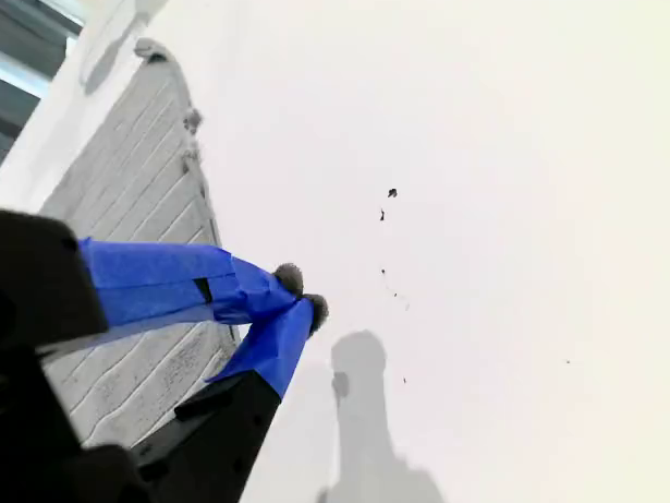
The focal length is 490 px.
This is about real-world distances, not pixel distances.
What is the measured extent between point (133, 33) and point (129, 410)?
37.9 cm

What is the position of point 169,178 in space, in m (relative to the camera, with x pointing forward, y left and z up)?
(0.286, 0.095, 0.042)

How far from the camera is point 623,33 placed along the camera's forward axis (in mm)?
130

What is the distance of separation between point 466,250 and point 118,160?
0.303 meters

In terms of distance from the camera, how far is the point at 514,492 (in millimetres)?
111

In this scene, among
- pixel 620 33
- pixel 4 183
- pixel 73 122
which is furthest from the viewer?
pixel 4 183

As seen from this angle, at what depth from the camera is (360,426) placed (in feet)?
0.474

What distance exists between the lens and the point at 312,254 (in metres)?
0.184

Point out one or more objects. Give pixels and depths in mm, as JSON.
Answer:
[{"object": "towel", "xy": [134, 189], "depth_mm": 318}]

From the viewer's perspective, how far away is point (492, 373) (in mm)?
123

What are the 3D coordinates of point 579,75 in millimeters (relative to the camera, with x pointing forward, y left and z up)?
(135, -67, 48)

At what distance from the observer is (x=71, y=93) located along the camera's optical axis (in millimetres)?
563

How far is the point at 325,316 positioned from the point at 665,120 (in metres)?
0.111

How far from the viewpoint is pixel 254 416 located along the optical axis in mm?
97

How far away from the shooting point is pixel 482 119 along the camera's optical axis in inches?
6.00

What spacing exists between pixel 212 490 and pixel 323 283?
0.099 metres

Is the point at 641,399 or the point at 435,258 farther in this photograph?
the point at 435,258

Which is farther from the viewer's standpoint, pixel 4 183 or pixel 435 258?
pixel 4 183
